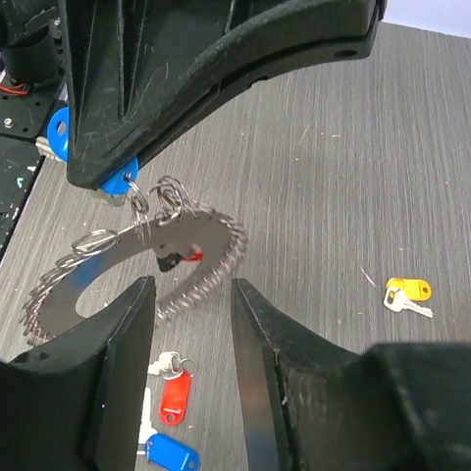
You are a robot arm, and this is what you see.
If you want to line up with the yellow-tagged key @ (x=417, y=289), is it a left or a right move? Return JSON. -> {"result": "right"}
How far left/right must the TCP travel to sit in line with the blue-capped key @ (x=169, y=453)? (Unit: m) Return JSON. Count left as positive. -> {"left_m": 0.022}
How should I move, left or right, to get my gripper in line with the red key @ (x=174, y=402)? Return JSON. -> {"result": "left"}
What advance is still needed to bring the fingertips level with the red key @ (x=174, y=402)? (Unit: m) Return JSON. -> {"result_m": 0.026}
